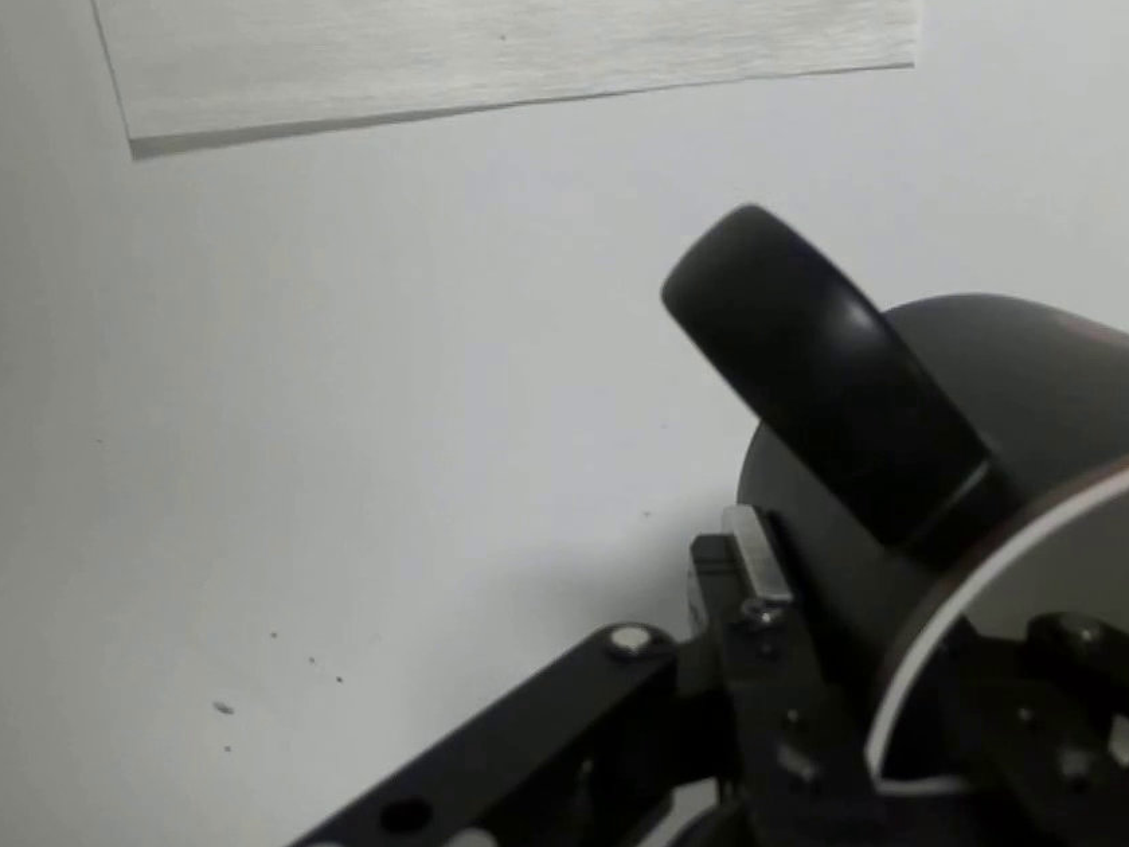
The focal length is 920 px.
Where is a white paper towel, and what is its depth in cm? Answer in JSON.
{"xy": [260, 55], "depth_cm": 22.8}
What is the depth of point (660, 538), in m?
0.275
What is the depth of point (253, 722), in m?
0.305
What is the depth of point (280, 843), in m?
0.324
